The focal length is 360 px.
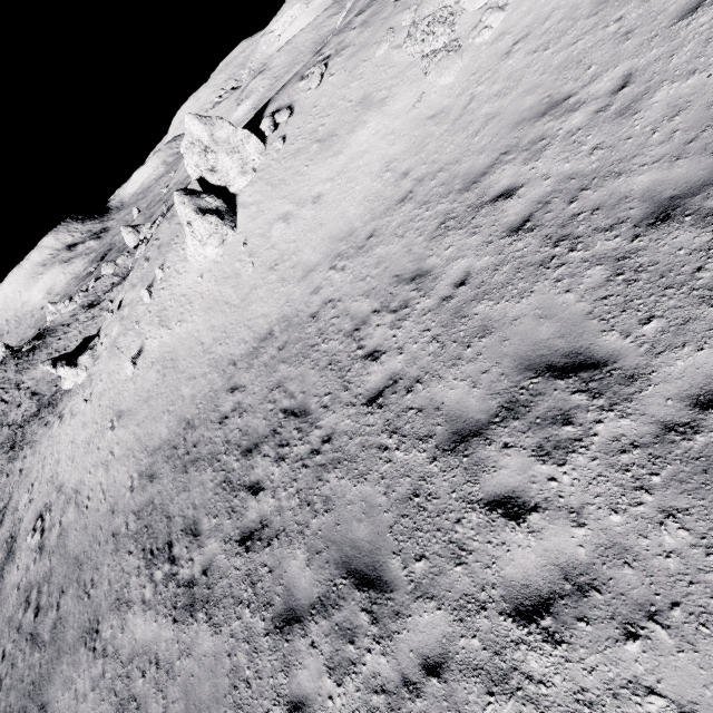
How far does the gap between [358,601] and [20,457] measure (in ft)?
106

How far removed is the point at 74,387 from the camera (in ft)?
87.8

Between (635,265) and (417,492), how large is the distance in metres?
4.33

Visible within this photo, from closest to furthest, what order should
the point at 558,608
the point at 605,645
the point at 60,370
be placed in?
the point at 605,645 < the point at 558,608 < the point at 60,370

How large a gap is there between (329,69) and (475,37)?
7720 millimetres

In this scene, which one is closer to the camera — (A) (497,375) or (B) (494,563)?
(B) (494,563)

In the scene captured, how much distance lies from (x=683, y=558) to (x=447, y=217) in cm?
700

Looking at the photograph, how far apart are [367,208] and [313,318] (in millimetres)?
3837

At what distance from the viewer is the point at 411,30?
1209cm

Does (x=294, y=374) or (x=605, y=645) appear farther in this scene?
(x=294, y=374)

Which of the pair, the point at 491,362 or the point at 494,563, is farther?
the point at 491,362

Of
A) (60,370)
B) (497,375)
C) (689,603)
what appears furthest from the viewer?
(60,370)

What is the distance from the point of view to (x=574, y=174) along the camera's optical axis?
6.15m

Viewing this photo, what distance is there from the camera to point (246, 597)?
6785mm

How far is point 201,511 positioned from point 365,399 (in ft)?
18.2

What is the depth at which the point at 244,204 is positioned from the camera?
52.2 ft

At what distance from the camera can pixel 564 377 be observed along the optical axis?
465 centimetres

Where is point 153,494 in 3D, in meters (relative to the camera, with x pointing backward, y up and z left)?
(-11.27, -4.35, 6.42)

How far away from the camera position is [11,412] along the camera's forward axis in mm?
34625

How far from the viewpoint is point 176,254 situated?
18078mm

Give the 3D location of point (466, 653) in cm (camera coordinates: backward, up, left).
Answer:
(-400, -333, -123)

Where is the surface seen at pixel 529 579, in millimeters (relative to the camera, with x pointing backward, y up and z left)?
(-3918, -2455, -1904)

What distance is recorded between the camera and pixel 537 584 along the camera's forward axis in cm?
385
